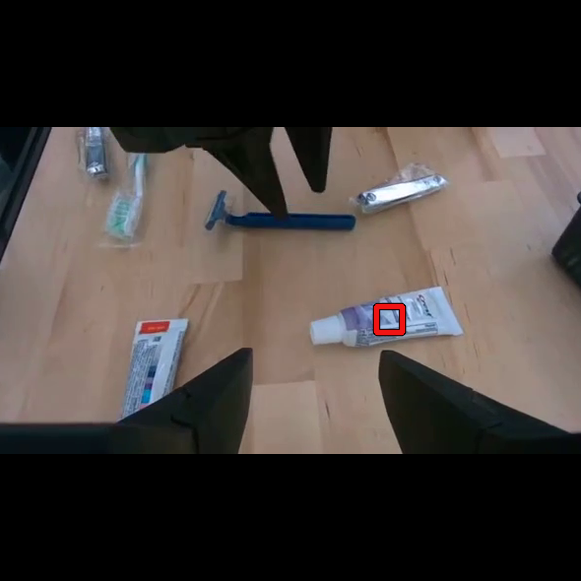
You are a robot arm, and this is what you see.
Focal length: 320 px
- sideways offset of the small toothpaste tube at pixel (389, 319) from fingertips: 0.051 metres right
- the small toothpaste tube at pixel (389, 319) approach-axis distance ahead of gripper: 0.091 metres
